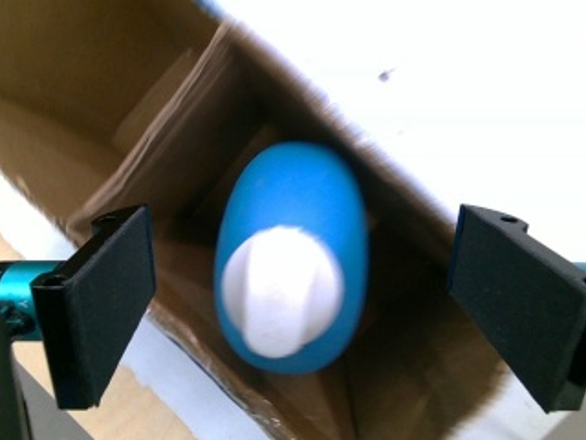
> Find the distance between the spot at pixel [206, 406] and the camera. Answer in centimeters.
About 30.2 centimeters.
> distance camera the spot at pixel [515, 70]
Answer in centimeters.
About 28.8 centimeters.
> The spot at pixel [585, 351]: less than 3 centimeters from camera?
No.
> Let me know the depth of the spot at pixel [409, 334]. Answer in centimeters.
About 23.4 centimeters.
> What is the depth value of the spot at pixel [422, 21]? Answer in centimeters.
About 29.2 centimeters.
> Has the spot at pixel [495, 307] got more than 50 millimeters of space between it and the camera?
Yes.
